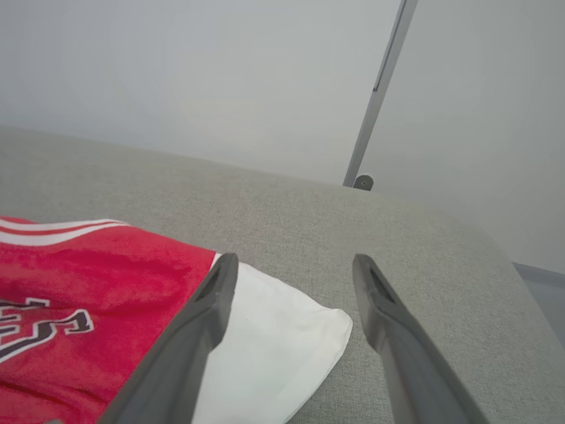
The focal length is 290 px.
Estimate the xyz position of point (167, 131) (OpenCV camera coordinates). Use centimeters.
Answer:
(-24.6, -17.1, 62.1)

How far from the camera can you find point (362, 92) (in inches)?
20.89

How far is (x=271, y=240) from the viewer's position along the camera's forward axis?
0.992ft

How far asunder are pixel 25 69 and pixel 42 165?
1.240ft

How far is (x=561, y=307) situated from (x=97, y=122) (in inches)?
52.45

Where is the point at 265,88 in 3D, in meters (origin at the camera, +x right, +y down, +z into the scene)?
(-0.033, -0.234, 0.545)

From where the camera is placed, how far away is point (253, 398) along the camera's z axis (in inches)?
7.15

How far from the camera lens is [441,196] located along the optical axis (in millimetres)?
662

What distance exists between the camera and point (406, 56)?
49.4 centimetres

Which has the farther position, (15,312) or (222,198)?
(222,198)

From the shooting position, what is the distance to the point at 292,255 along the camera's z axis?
28.9 centimetres

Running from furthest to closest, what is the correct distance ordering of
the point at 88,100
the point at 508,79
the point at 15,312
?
the point at 88,100 → the point at 508,79 → the point at 15,312

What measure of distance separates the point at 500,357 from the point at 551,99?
521 mm

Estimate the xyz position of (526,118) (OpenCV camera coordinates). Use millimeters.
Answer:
(468, -179, 527)

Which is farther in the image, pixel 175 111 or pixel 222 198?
pixel 175 111

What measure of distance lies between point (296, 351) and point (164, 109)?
1.822ft

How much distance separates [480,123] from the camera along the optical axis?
0.545 metres

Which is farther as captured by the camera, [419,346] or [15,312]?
[15,312]

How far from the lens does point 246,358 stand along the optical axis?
0.192 m

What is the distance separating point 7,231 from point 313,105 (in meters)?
0.488

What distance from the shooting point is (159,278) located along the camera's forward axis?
0.652 ft

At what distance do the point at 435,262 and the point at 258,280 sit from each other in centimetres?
21.6

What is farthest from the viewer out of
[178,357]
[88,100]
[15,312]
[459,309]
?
[88,100]
